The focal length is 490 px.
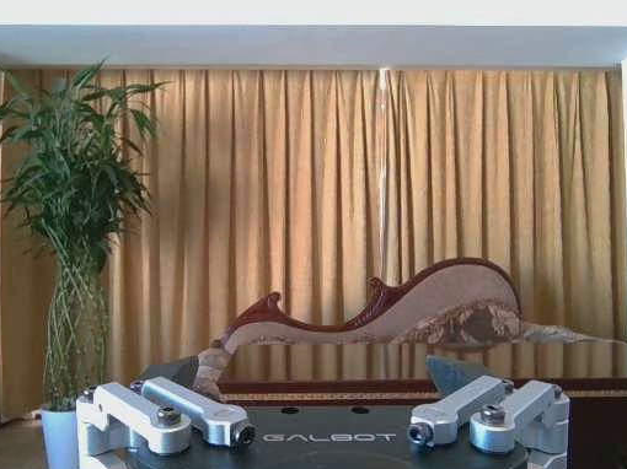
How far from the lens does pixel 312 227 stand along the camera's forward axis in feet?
10.612

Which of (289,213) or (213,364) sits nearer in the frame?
(213,364)

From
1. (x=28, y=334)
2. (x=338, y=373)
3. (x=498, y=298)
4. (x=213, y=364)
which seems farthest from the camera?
(x=28, y=334)

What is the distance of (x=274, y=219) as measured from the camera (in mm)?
3203

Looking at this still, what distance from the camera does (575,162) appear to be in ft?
11.119

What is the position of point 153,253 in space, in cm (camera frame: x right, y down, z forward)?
(-105.5, 12.6, 312.9)

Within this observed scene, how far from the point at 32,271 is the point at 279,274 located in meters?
1.654

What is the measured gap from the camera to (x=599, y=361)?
1.250 meters

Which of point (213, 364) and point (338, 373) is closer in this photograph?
point (338, 373)

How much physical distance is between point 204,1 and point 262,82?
0.857 metres

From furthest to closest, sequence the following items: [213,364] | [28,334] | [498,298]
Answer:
[28,334] > [498,298] > [213,364]

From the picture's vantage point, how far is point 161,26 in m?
2.459

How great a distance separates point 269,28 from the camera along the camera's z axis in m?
2.527

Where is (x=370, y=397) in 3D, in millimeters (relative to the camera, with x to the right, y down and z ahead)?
(125, 357, 1054)

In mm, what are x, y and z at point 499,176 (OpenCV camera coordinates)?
(1252, -392, 3339)

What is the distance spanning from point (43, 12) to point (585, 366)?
9.002 ft

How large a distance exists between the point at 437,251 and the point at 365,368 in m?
2.260

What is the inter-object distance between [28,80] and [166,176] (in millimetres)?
1084

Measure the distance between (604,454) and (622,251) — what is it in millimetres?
2260

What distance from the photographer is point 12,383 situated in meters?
3.002

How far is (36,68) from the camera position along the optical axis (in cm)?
303.9

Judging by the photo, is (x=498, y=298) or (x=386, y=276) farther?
(x=386, y=276)

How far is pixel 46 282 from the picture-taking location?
10.265 ft
